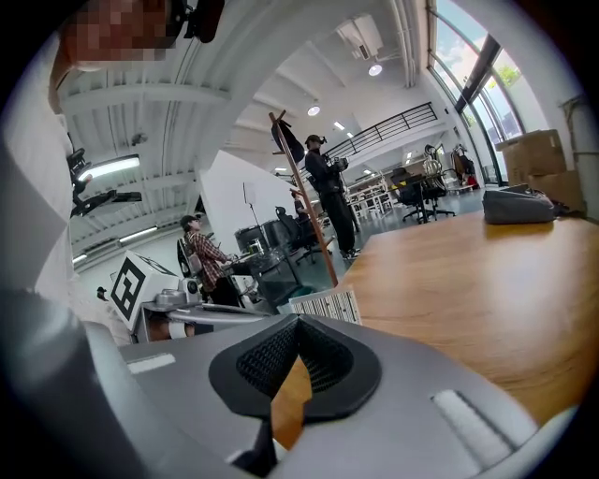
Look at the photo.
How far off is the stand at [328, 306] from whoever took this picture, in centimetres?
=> 18 cm
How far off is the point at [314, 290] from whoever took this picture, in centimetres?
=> 151 cm
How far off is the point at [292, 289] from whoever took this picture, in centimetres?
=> 158 cm
